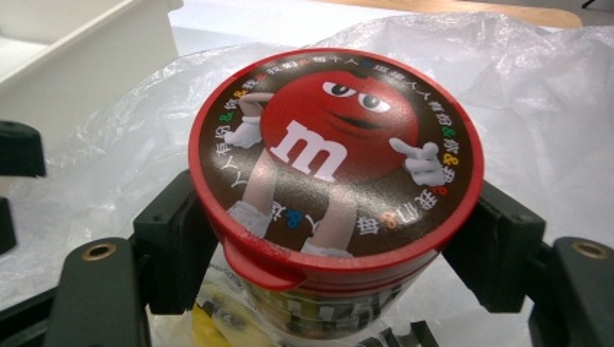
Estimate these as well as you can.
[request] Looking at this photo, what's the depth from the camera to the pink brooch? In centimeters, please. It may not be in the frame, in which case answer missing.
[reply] missing
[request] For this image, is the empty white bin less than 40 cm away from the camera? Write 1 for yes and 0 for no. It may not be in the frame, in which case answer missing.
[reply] 1
